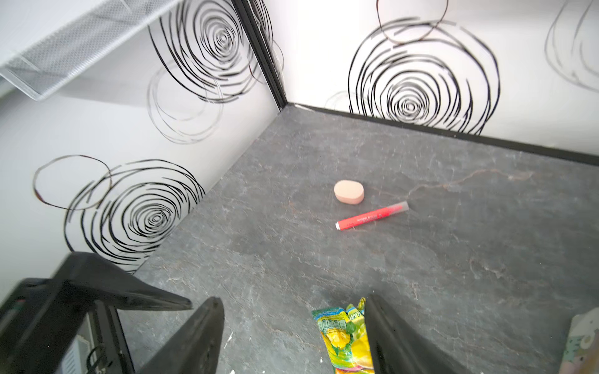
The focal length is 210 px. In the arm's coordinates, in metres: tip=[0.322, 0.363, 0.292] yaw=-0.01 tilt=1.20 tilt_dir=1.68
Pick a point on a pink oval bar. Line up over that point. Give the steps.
Pink oval bar: pixel (348, 191)
Going straight down, the gripper lands at: (350, 354)
Offset right in the image: about 0.037 m
Offset up in the image: about 0.245 m
Image right, in the arm's axes = (cos(yaw), sin(yaw)) = (cos(-0.01), sin(-0.01)) = (1.000, -0.010)
Image up, in the arm's axes = (-sin(yaw), cos(yaw)) = (0.010, 1.000)
Move = offset right * image right + offset up * image up = 0.037 * (1.000, -0.010) + 0.245 * (0.010, 1.000) = (0.039, 0.245) m
Goal = tip + move = (0.322, 0.363) + (0.039, 0.245) = (0.361, 0.608) m
Distance to move = sqrt(0.039^2 + 0.245^2) = 0.248 m
Lined up already (within 0.02 m)? 0.248 >= 0.02, so no
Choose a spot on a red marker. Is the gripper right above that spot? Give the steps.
Red marker: pixel (370, 218)
Going straight down, the gripper lands at: (350, 354)
Offset right in the image: about 0.066 m
Offset up in the image: about 0.191 m
Image right, in the arm's axes = (cos(yaw), sin(yaw)) = (cos(-0.01), sin(-0.01)) = (1.000, -0.010)
Image up, in the arm's axes = (-sin(yaw), cos(yaw)) = (0.010, 1.000)
Move = offset right * image right + offset up * image up = 0.066 * (1.000, -0.010) + 0.191 * (0.010, 1.000) = (0.068, 0.190) m
Goal = tip + move = (0.322, 0.363) + (0.068, 0.190) = (0.390, 0.553) m
Distance to move = sqrt(0.068^2 + 0.190^2) = 0.202 m
Lined up (within 0.02 m)? 0.202 >= 0.02, so no
